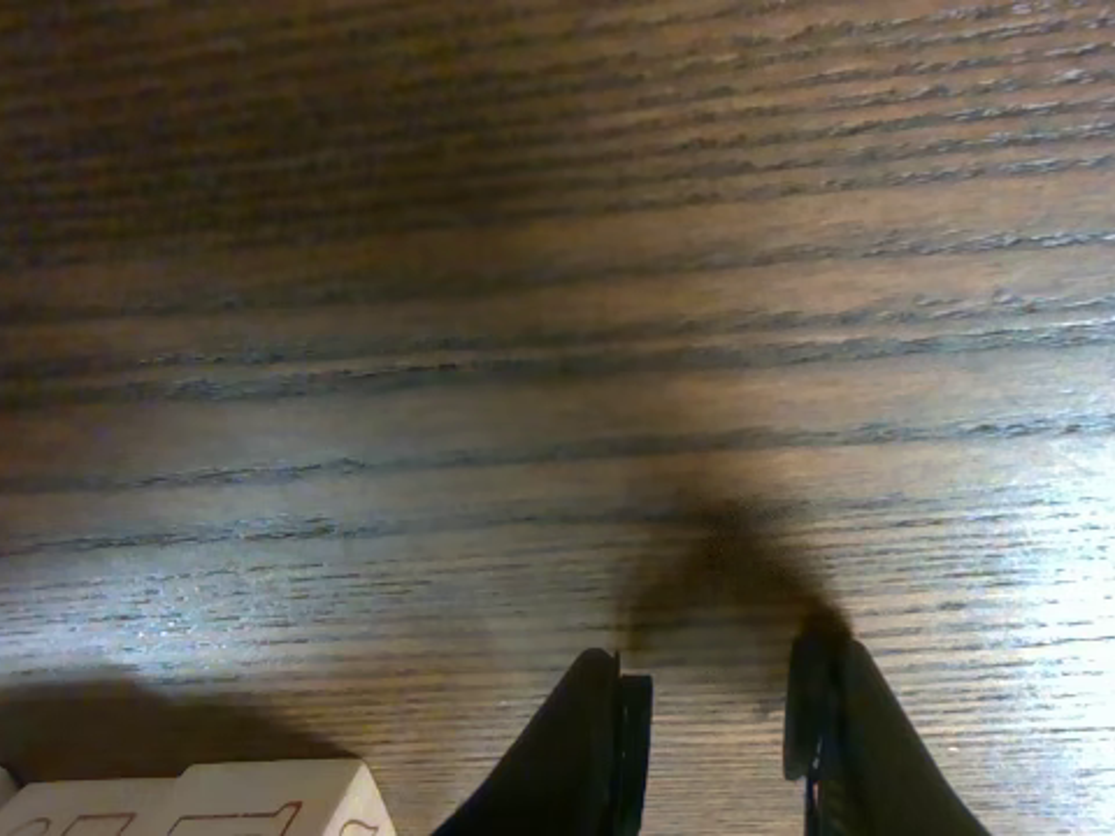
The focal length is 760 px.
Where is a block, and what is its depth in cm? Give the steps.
Pixel: (272, 797)
Endpoints: (170, 797), (379, 797)
Span in the image = 379 − 170 = 209 px
True span ≈ 3.0 cm
Depth = focal length × true span ÷ span in the image = 760 × 3.0 ÷ 209 = 10.9 cm
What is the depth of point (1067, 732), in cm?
9.9
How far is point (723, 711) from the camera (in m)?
0.102
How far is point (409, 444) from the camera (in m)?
0.091
